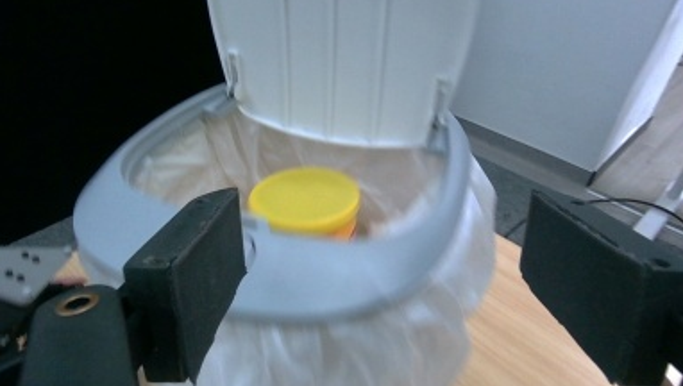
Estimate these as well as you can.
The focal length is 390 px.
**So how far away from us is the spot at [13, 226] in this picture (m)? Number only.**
1.090

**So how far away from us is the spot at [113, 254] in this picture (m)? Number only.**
0.156

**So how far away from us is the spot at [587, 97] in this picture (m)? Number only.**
1.500

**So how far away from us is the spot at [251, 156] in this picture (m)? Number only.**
0.301

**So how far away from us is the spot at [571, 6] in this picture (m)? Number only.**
1.403

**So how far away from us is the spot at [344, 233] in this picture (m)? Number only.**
0.238

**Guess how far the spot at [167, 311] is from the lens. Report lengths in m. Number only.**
0.067

